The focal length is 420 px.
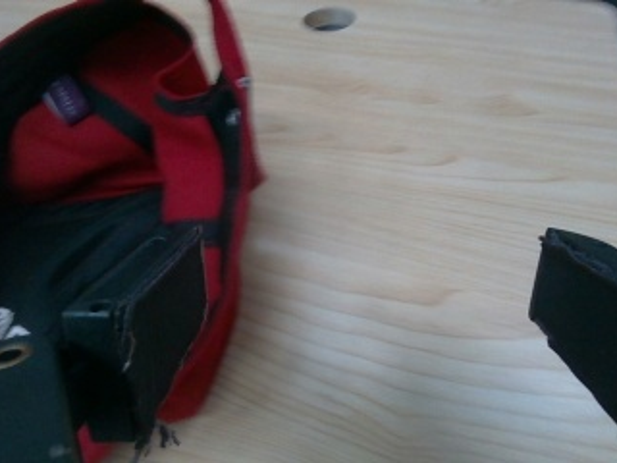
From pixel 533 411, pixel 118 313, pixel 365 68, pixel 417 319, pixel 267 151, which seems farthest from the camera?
pixel 365 68

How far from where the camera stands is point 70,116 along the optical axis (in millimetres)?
238

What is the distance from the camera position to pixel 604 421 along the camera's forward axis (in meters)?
0.16

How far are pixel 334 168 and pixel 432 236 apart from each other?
78 mm

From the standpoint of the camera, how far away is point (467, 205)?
23.8cm

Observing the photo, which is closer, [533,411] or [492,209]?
[533,411]

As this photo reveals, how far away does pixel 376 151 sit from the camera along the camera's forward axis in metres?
0.27

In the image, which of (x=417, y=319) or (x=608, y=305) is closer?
(x=608, y=305)

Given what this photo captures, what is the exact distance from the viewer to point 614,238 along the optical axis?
21.4 cm

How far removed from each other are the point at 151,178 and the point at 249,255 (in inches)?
3.13

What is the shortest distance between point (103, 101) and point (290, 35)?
203 millimetres

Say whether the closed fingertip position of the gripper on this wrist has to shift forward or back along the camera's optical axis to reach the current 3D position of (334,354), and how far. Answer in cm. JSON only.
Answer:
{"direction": "forward", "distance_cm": 8.0}

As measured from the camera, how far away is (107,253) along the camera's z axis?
0.763 feet

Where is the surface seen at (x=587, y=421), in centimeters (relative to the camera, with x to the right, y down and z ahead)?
(11.2, 7.6, 16.2)

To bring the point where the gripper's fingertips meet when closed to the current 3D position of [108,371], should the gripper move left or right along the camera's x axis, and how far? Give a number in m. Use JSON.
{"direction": "left", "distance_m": 0.044}

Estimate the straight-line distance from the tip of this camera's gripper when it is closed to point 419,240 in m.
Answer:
0.12

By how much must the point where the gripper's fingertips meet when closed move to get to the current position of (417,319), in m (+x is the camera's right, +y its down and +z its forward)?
(0.038, 0.035, 0.086)

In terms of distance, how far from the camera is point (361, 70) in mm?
336

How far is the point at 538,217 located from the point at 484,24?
22.6 centimetres

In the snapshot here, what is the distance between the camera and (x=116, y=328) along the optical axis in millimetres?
63

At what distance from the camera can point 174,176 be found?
223 millimetres

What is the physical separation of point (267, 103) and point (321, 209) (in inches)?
4.63

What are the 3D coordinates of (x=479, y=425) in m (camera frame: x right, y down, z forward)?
(0.069, 0.079, 0.166)

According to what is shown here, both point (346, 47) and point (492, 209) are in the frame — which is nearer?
point (492, 209)

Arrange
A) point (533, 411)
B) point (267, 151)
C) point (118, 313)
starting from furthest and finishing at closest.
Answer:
point (267, 151) → point (533, 411) → point (118, 313)

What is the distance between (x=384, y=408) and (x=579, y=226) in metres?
0.15

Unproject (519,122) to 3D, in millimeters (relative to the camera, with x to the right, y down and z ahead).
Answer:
(144, -75, 279)
